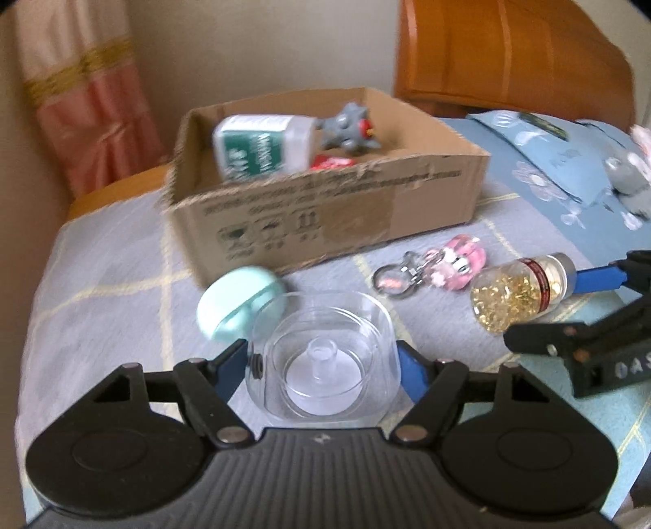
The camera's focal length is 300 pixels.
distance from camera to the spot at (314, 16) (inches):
24.8
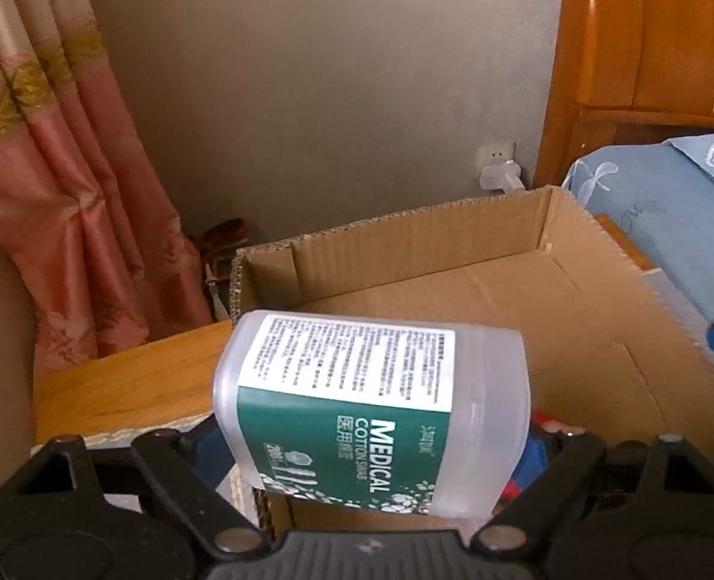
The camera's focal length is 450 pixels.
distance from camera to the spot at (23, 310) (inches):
20.5
